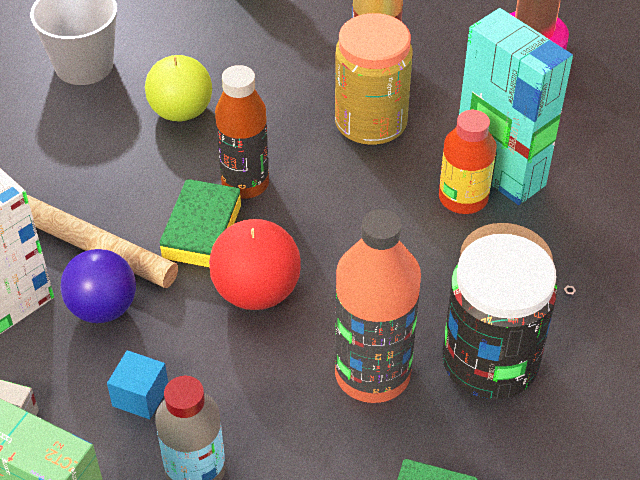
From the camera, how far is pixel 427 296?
1133 mm

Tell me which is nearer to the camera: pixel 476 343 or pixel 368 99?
pixel 476 343

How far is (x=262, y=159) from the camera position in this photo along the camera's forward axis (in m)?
1.184

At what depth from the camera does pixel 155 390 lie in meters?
1.038

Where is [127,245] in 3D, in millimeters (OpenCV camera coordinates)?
(-179, 5, 1140)

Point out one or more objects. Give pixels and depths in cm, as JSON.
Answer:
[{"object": "ball", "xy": [98, 286], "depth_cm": 106.5}, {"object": "jar", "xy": [499, 315], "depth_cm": 97.0}]

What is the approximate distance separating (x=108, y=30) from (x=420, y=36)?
13.68 inches

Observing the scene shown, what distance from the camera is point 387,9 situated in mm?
1253

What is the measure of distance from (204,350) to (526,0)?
50.8cm

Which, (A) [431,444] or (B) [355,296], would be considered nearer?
(B) [355,296]

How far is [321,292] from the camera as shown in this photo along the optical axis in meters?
1.136

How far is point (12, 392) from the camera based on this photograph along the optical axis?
3.351 feet

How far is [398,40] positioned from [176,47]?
29.3 centimetres

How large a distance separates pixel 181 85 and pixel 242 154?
0.123 m

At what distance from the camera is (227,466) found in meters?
1.017

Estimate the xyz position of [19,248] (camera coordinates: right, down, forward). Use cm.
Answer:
(-26.0, 0.7, 105.6)

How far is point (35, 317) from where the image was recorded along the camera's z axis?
1.117 meters

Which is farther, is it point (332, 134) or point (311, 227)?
point (332, 134)
